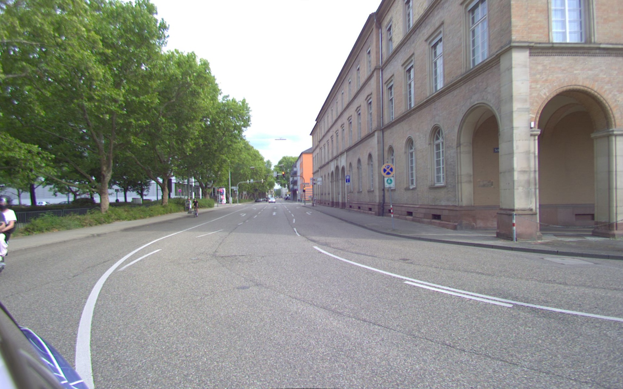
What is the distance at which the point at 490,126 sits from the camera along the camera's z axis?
43.6 ft

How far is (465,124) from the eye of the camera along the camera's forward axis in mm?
12887

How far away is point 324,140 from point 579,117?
3436 centimetres

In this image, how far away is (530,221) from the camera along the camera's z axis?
9.83 m

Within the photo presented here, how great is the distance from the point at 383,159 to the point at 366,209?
15.0 ft

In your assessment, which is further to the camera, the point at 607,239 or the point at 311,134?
the point at 311,134

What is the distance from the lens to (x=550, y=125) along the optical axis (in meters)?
13.1

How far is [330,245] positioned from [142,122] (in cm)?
1647

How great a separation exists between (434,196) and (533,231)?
5477 mm

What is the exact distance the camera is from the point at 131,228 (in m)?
18.4

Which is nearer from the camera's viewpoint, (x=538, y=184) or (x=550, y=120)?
(x=538, y=184)

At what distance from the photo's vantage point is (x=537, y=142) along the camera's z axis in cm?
1008

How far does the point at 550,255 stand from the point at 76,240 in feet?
54.1

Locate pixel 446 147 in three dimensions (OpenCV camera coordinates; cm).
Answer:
(606, -193, 1403)

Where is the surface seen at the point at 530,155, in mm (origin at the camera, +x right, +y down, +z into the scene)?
(6874, -1136, 9970)

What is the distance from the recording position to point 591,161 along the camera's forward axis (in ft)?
43.8

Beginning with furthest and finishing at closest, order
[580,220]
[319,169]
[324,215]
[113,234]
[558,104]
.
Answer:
[319,169]
[324,215]
[113,234]
[580,220]
[558,104]

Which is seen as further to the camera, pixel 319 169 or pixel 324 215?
pixel 319 169

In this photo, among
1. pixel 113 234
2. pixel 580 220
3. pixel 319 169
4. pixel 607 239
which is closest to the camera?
pixel 607 239

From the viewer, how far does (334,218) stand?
80.4ft

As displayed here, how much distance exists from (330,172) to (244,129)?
39.9 ft

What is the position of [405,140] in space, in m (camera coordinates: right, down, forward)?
(5.62, -2.93, 18.50)

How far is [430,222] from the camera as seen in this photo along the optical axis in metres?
15.4
